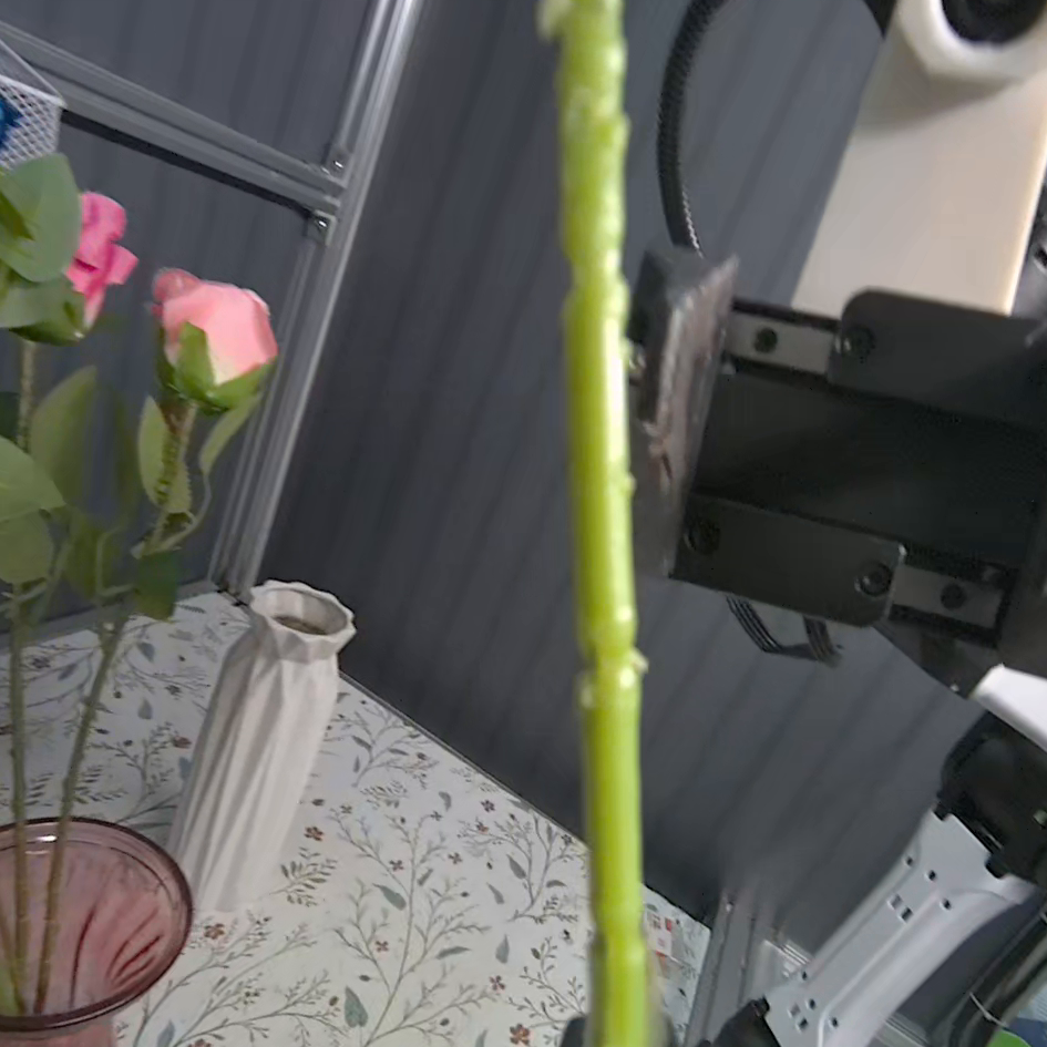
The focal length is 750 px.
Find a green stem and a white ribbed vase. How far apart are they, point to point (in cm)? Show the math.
Green stem: at (53, 891), depth ≈ 32.0 cm
White ribbed vase: at (275, 697), depth ≈ 50.4 cm
Difference in the image plane ≈ 6.4 cm
Depth difference = 50.4 − 32.0 = 18.4 cm
Straight-line distance = √(difference in the image plane² + depth difference²) = √(6.4² + 18.4²) = 19.5 cm
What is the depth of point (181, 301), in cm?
34.2
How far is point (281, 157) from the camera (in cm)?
70.5
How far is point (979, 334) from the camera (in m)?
0.156
